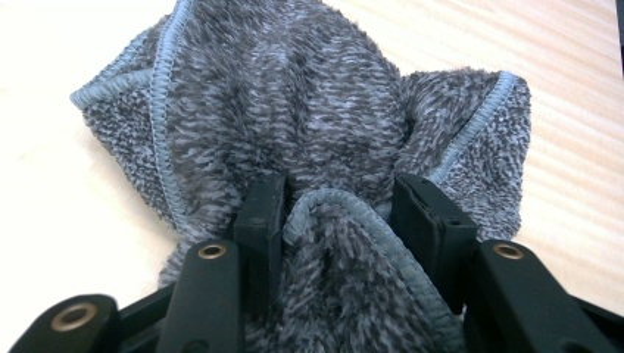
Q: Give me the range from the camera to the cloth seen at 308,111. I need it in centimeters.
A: 10.7
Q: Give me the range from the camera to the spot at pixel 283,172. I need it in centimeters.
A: 9.4
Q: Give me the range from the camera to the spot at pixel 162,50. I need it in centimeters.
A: 9.0
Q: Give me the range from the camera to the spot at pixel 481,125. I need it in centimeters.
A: 10.1
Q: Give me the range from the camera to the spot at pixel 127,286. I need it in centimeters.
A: 10.0
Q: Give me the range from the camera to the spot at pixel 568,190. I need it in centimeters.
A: 14.4
